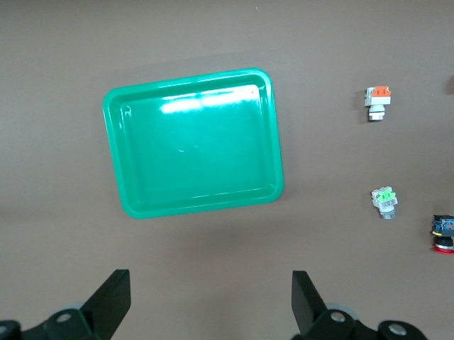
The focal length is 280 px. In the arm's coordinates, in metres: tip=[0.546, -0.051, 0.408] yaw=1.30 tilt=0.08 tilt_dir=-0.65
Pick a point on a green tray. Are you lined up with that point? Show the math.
Green tray: at (194, 139)
Going straight down, the gripper lands at: (230, 170)
Offset right in the image ≈ -0.072 m
Offset up in the image ≈ 0.064 m
Image right, in the arm's axes = (cos(yaw), sin(yaw)) = (cos(1.30), sin(1.30)) = (0.267, 0.964)
Image up, in the arm's axes = (-sin(yaw), cos(yaw)) = (-0.964, 0.267)
Move = offset right · image right + offset up · image up = -0.072 · (0.267, 0.964) + 0.064 · (-0.964, 0.267) = (-0.081, -0.052) m
New position = tip + move = (0.546, -0.051) + (-0.081, -0.052) = (0.465, -0.103) m
Distance to move = √((-0.081)² + (-0.052)²) = 0.096 m
Lined up (within 0.02 m)? 0.096 ≥ 0.02, so no
